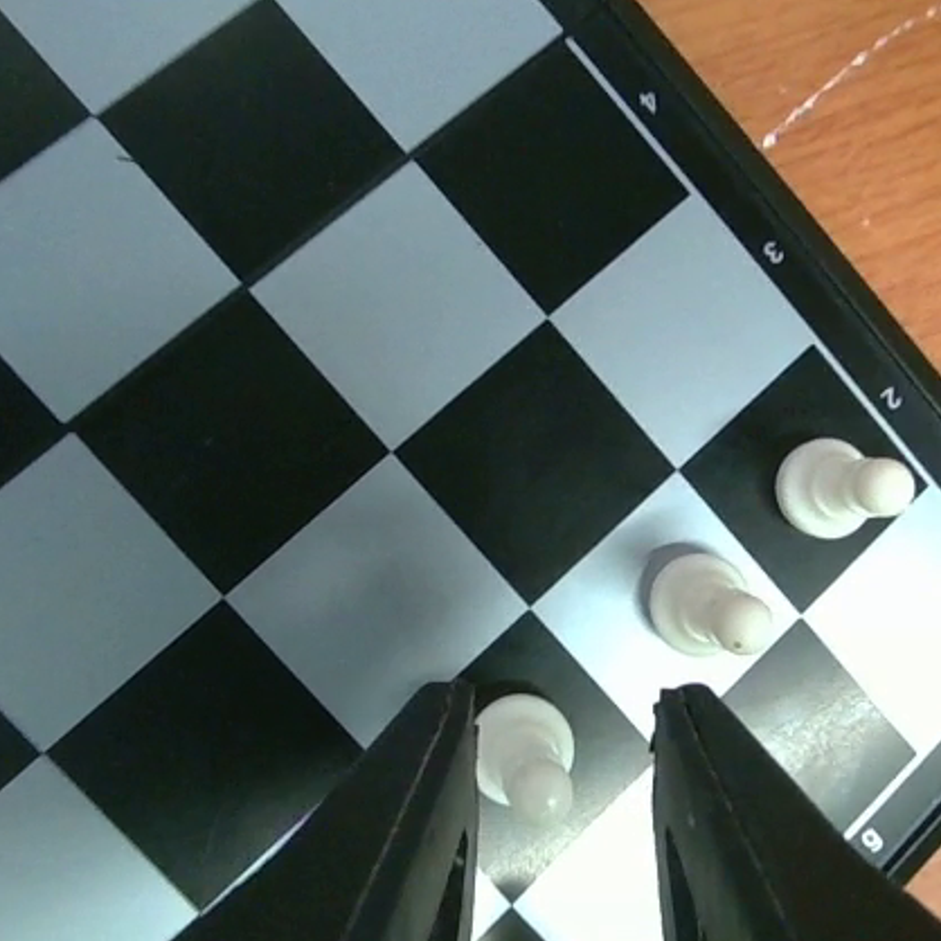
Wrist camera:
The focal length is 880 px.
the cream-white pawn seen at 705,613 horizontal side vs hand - right
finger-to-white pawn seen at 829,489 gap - 61 millimetres
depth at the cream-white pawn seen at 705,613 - 123 millimetres
